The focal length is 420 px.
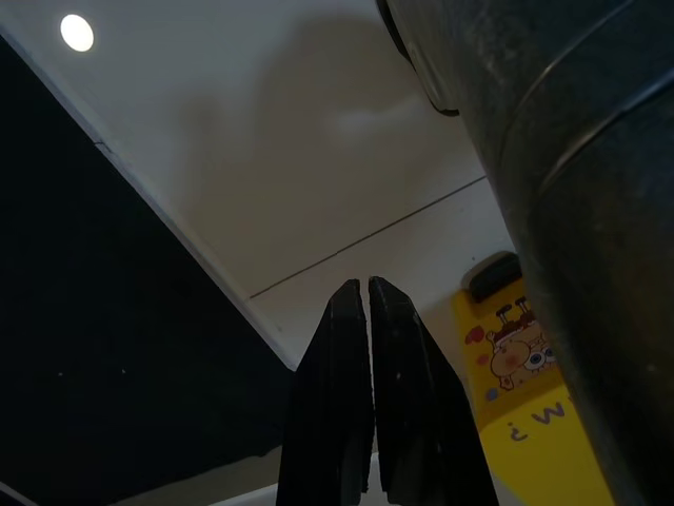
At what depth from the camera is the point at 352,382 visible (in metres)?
0.074

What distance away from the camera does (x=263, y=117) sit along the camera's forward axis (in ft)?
1.640

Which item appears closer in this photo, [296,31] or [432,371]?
[432,371]

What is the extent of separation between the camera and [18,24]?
1.506 feet

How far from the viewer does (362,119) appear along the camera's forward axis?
1.631 ft

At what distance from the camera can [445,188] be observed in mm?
534

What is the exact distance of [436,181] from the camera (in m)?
0.530

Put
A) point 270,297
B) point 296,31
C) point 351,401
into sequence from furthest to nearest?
point 270,297
point 296,31
point 351,401

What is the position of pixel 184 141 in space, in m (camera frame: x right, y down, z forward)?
(-0.189, -0.139, 0.519)

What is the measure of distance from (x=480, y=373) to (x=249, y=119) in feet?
1.323

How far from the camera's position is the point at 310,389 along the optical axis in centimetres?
7.4

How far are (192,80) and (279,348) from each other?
1.357ft

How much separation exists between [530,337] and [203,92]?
18.31 inches

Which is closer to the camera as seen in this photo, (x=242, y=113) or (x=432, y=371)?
(x=432, y=371)

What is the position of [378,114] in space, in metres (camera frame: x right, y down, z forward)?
(0.048, -0.163, 0.493)

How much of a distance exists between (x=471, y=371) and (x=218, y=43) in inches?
18.66

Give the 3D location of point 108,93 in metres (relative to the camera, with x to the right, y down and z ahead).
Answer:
(-0.270, -0.190, 0.493)

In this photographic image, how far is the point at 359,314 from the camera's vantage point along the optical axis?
8.7 cm

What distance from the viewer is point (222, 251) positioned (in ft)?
1.951

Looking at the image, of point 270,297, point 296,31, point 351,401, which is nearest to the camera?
point 351,401

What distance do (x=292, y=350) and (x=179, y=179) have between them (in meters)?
0.321

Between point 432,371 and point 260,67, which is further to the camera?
point 260,67

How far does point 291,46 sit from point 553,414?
1.523 feet
